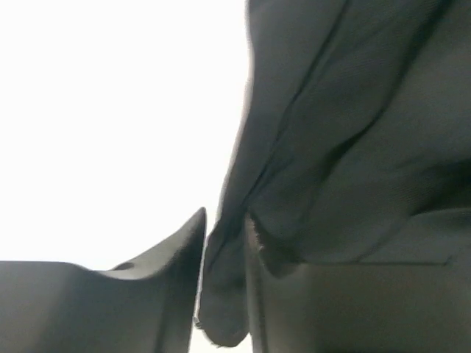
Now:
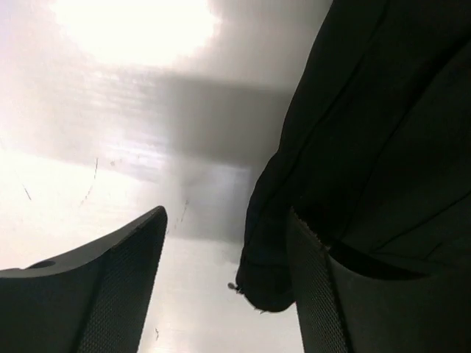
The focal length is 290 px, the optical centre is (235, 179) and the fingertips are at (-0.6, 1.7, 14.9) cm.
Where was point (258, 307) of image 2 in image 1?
[215, 342]
